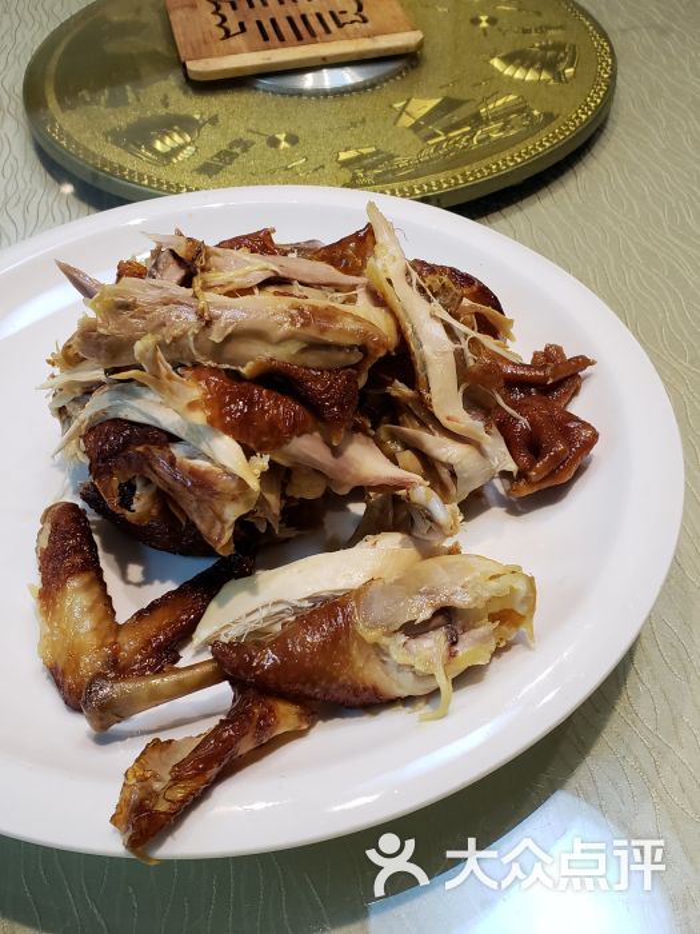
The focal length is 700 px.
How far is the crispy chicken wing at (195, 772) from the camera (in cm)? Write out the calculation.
Opposite edges: (123, 844), (293, 702)
True size ~ 6.6 cm
Apparent size = sqrt((293 - 123)**2 + (844 - 702)**2) = 222 px
Depth = focal length * true size / apparent size = 700 * 6.6 / 222 = 20.8 cm
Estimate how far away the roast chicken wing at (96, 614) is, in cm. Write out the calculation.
Opposite edges: (38, 568), (250, 568)
True size ~ 7.6 cm
Apparent size = 250 - 38 = 212 px
Depth = focal length * true size / apparent size = 700 * 7.6 / 212 = 25.1 cm
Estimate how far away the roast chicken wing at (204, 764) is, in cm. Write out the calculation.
Opposite edges: (128, 852), (304, 705)
True size ~ 6.8 cm
Apparent size = sqrt((304 - 128)**2 + (852 - 705)**2) = 229 px
Depth = focal length * true size / apparent size = 700 * 6.8 / 229 = 20.8 cm
